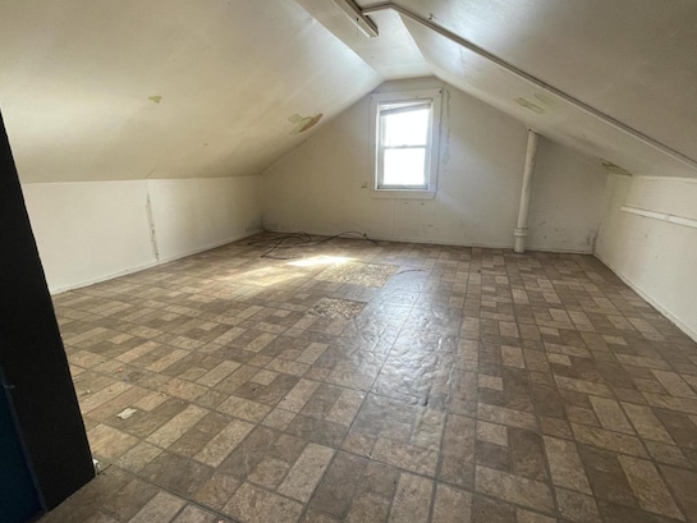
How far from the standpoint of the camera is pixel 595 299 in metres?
2.96

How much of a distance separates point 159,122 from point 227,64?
82 centimetres

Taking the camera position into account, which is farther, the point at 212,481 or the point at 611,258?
the point at 611,258

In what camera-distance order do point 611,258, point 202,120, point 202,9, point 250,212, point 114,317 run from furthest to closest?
point 250,212
point 611,258
point 202,120
point 114,317
point 202,9

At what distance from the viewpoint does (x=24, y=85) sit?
1878mm

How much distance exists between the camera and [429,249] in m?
4.72

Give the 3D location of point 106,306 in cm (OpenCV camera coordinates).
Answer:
(-211, 39, 289)

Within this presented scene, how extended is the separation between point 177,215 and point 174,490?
3756 millimetres

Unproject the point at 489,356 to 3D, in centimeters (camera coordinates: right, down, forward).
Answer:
(89, 60, 209)

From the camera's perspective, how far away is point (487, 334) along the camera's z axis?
236 cm

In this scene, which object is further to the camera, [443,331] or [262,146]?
[262,146]

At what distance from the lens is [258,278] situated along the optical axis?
363 cm

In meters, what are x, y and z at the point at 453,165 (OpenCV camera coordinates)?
(1.50, -1.38, 4.70)

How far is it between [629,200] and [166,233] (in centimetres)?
537

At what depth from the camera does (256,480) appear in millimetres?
1270

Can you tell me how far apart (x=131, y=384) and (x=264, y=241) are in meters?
3.72

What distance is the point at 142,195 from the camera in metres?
3.84

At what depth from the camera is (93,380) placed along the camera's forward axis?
6.16ft

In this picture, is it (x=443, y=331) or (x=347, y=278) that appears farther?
(x=347, y=278)

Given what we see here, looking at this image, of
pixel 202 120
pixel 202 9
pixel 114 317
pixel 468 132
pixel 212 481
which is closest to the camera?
pixel 212 481

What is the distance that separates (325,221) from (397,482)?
4.67 m

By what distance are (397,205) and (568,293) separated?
105 inches

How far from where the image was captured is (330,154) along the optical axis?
5282mm
